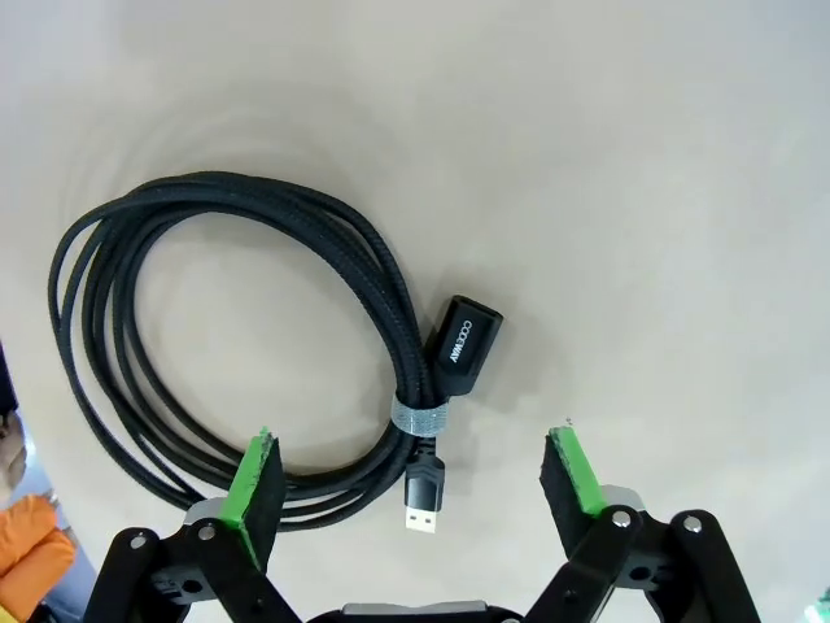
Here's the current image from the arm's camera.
What is the depth value of the grey woven cloth strap? In inches, please. A rough figure will do.
Answer:
The depth is 6 in.
If I'm looking through this camera, how far away is the thicker black connector located at (471, 325)? In inches, please. A rough figure will do.
Answer:
Somewhere near 6 in.
Please check if the thicker black connector located at (471, 325)'s width goes beyond 2 in.
Answer:
no
